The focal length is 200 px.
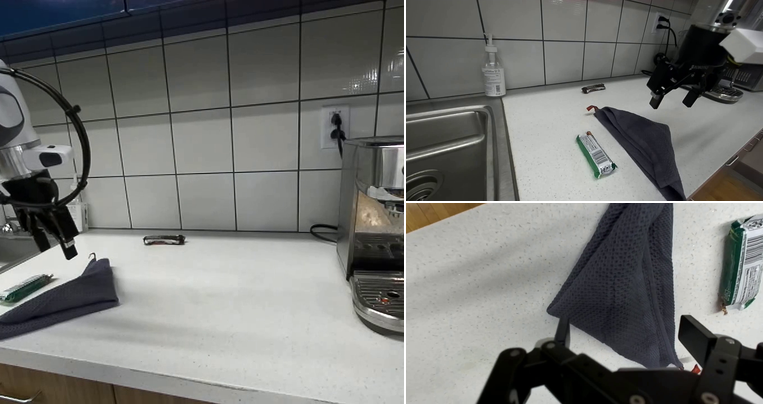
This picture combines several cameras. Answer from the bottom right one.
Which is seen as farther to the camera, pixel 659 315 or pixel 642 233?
pixel 659 315

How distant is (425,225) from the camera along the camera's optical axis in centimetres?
24.3

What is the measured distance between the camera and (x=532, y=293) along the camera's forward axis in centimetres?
28.7

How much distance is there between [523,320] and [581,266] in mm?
127

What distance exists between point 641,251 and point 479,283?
216 millimetres

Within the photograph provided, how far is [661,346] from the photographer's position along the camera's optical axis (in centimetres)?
32.9

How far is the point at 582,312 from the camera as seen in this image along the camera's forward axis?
27.1 cm

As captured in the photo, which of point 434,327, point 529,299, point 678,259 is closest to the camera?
point 678,259

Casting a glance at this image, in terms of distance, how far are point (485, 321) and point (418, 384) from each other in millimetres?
212

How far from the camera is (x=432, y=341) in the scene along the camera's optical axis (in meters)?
0.326

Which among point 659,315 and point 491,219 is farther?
point 659,315

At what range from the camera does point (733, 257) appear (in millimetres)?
245

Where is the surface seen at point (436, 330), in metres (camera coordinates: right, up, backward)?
(-0.232, -0.045, -0.316)

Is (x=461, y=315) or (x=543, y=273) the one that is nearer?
(x=543, y=273)

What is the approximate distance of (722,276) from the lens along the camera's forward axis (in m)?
0.278

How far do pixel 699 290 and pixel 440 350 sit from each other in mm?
417

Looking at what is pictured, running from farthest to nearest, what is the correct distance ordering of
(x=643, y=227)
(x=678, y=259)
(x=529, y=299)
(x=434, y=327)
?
(x=434, y=327), (x=529, y=299), (x=678, y=259), (x=643, y=227)

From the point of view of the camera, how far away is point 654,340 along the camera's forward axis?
322 millimetres

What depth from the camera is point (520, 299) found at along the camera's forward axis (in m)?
0.291

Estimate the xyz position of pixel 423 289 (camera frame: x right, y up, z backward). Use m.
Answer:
(-0.225, 0.017, -0.280)

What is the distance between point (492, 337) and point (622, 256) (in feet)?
0.783

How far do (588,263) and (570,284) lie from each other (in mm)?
37

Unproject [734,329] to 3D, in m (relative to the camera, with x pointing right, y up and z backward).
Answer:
(0.237, -0.046, -0.327)
